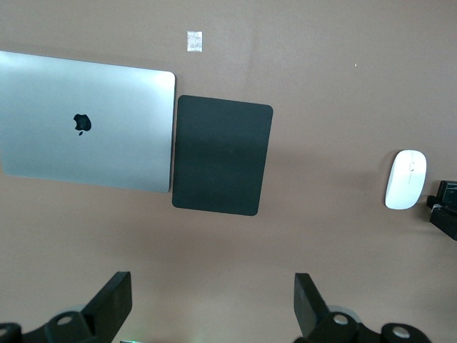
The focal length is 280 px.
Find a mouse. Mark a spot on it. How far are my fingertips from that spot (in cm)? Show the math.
Where the fingertips would meet: pixel (213, 279), depth ≈ 16.4 cm
Mouse: pixel (407, 179), depth ≈ 48.1 cm
Ahead = object depth - fingertip depth = 48.1 - 16.4 = 31.7 cm
Right of the fingertips ≈ 32.0 cm
Down from the fingertips ≈ -5.5 cm
Distance = sqrt(ahead^2 + right^2 + down^2) = sqrt(31.7^2 + 32.0^2 + (-5.5)^2) = 45.4 cm
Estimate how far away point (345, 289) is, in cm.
57.6
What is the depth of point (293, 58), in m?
0.446
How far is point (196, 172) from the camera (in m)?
0.504
